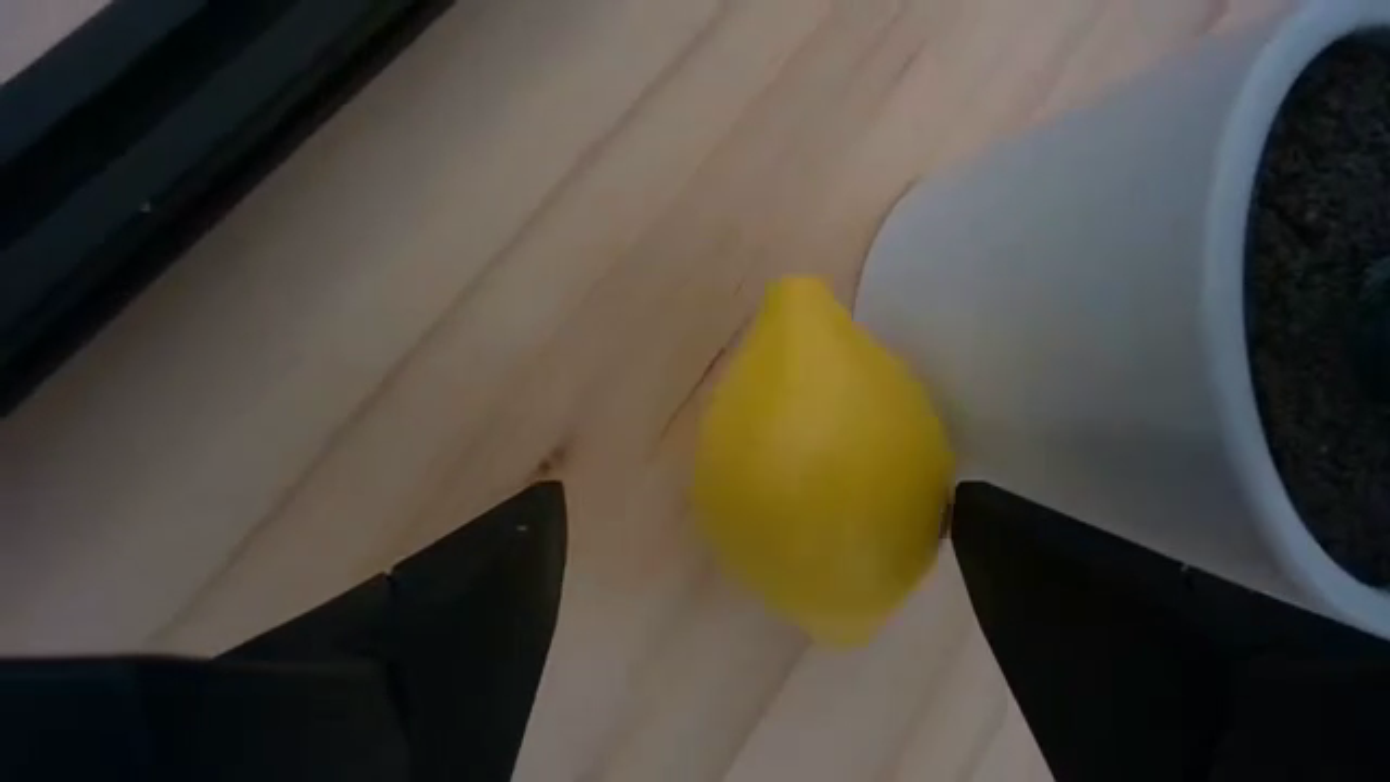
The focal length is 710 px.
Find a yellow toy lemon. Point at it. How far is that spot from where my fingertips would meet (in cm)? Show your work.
Where the fingertips would meet: pixel (764, 521), depth: about 11.0 cm
Yellow toy lemon: pixel (824, 461), depth: about 10.7 cm
Forward = object depth - fingertip depth = 10.7 - 11.0 = -0.3 cm
Right of the fingertips: about 0.9 cm
Down from the fingertips: about -0.9 cm
Distance = sqrt(forward^2 + right^2 + down^2) = sqrt((-0.3)^2 + 0.9^2 + (-0.9)^2) = 1.3 cm
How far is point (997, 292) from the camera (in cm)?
11.5
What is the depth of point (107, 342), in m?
0.10
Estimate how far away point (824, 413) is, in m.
0.11
